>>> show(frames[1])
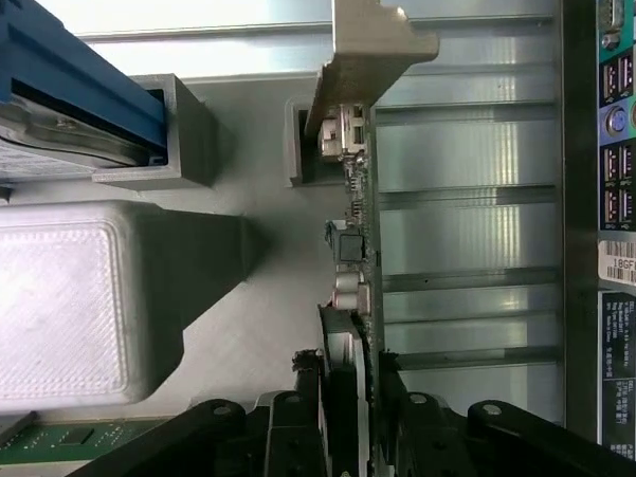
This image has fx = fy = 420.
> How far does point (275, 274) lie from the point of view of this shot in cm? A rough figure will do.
20 centimetres.
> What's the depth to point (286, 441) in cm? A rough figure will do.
8 centimetres.
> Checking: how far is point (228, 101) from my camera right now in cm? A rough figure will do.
19 centimetres.
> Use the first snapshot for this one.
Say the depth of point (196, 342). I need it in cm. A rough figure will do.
20 centimetres.
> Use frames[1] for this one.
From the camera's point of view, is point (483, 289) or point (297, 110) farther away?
Point (483, 289).
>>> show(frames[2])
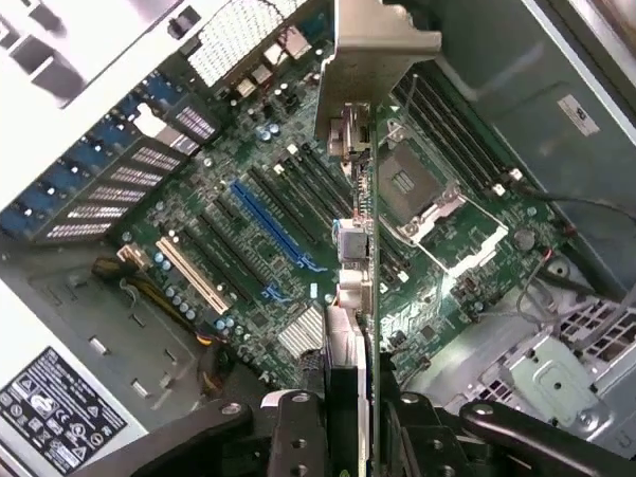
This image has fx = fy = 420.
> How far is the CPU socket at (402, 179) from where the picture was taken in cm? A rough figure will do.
38 centimetres.
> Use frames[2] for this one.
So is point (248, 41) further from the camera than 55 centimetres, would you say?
No.
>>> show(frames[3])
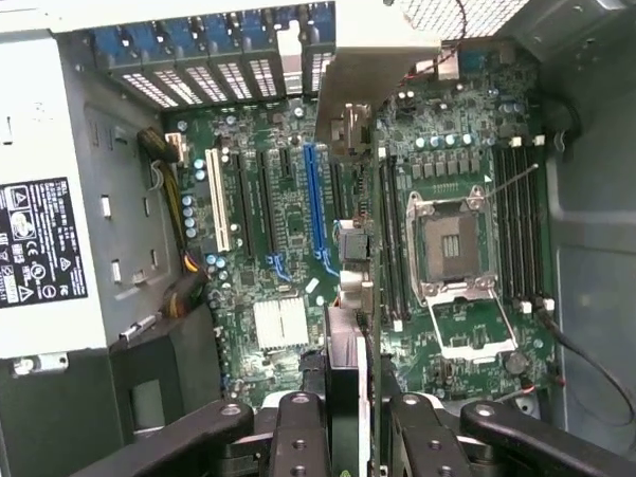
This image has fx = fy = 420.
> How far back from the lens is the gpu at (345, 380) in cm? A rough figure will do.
12 centimetres.
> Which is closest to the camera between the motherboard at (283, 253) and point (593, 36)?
Point (593, 36).
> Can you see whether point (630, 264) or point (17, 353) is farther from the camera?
Point (630, 264).
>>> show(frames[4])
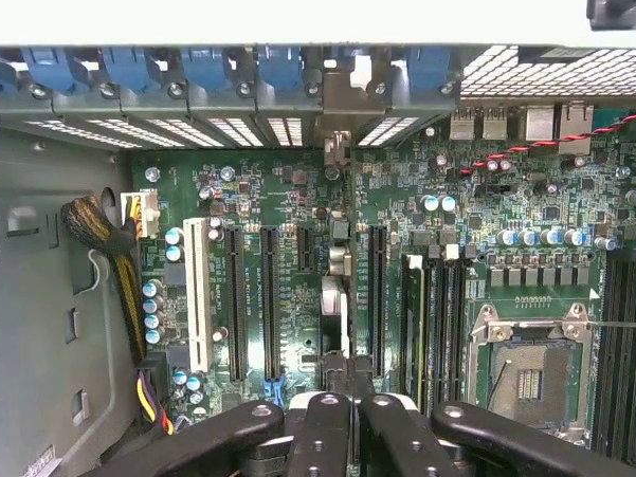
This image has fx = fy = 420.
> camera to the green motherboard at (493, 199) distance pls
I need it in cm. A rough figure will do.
24 centimetres.
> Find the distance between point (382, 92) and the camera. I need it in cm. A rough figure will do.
13 centimetres.
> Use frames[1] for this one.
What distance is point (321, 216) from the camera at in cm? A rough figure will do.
20 centimetres.
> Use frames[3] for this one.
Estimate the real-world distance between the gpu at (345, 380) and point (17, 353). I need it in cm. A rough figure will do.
20 centimetres.
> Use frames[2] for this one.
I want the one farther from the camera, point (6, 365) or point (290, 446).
Point (6, 365).
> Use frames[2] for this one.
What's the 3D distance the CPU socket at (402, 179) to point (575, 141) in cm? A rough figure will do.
14 centimetres.
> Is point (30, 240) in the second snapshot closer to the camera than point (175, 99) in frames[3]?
Yes.
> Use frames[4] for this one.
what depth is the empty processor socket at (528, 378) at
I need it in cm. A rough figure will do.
25 centimetres.
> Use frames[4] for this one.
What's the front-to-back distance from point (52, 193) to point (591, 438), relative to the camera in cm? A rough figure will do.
8 centimetres.
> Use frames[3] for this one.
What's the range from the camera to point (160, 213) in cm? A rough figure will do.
33 centimetres.
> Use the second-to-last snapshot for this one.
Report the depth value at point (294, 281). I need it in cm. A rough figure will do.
37 centimetres.
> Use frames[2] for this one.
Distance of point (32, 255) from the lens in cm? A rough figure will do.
28 centimetres.
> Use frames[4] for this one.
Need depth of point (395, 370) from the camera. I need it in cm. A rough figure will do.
25 centimetres.
